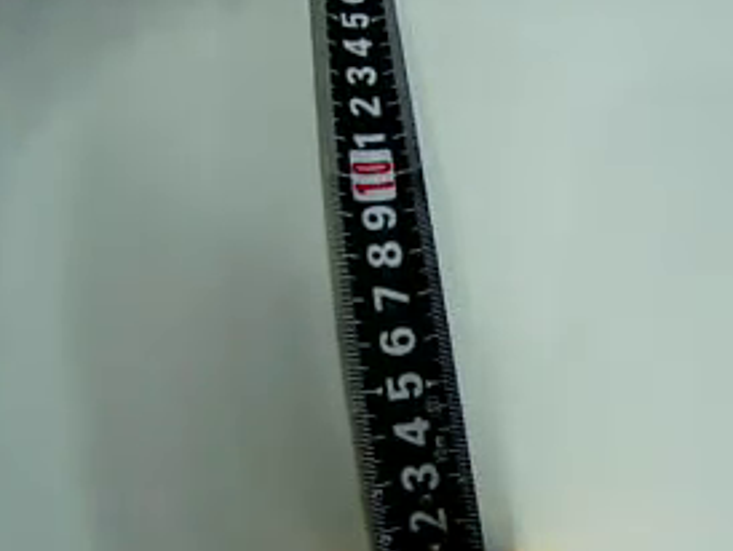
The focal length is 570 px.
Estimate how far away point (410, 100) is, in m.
0.136
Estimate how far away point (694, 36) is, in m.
0.148
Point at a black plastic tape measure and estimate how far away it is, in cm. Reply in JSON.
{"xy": [399, 375], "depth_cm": 11.8}
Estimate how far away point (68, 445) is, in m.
0.135
